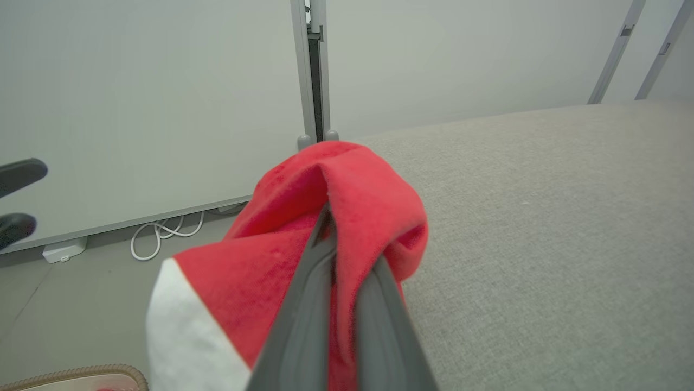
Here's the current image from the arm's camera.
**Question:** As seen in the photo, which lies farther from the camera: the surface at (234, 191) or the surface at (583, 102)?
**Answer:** the surface at (583, 102)

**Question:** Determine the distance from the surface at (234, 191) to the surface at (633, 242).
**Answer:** approximately 792 mm

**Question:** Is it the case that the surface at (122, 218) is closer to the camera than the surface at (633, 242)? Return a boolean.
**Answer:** false

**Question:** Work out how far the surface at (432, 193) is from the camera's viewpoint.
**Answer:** approximately 296 mm

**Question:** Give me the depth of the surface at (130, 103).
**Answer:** approximately 565 mm

